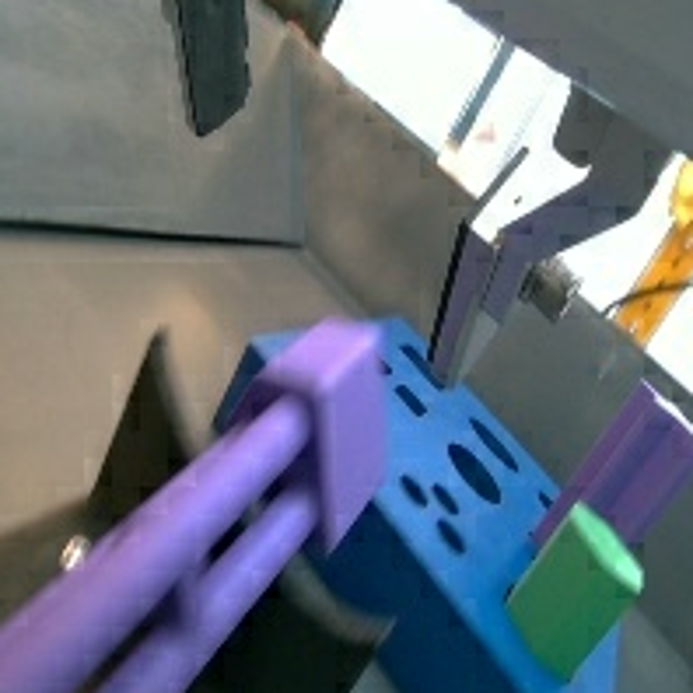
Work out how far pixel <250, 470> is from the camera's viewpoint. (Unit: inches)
6.5 in.
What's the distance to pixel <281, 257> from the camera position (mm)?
586 mm.
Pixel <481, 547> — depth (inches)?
12.4 in.
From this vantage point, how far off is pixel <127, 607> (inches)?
5.1 in.
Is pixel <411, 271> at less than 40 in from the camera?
Yes.
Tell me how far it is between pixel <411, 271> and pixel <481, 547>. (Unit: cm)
33.4 cm.
